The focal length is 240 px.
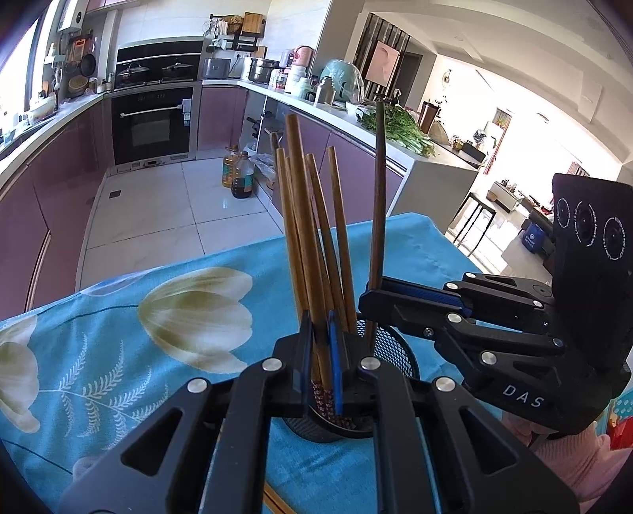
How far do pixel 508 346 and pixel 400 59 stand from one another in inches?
174.47

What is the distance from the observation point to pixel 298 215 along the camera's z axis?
0.119 metres

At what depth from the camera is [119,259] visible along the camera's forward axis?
1.033 metres

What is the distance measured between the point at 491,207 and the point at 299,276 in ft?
8.005

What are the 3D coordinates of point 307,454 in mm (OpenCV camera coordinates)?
(-10, 173, 159)

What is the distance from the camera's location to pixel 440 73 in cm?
324.2

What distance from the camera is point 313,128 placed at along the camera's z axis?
1006 mm

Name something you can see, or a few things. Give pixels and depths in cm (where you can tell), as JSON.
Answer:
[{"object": "blue floral cloth", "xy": [158, 316], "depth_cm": 20.4}, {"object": "black mesh holder", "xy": [400, 356]}, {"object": "pink sleeve", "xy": [570, 459]}, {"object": "dark chopstick", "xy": [379, 190]}, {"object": "light chopstick", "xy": [303, 222], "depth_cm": 11.9}]

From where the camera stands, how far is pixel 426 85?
3393 mm

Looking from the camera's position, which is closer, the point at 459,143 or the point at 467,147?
the point at 459,143

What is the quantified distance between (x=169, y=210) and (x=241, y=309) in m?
1.545

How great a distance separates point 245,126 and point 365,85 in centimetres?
227.7

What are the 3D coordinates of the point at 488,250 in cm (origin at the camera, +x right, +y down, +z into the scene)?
(214.6, -5.8, 255.5)

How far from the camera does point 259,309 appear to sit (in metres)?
0.256

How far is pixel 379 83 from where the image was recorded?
296.3 cm

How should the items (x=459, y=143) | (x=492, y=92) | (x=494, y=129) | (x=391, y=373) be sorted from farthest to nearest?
(x=494, y=129) → (x=492, y=92) → (x=459, y=143) → (x=391, y=373)

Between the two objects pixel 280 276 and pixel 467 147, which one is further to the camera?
pixel 467 147

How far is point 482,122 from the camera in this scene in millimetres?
4087
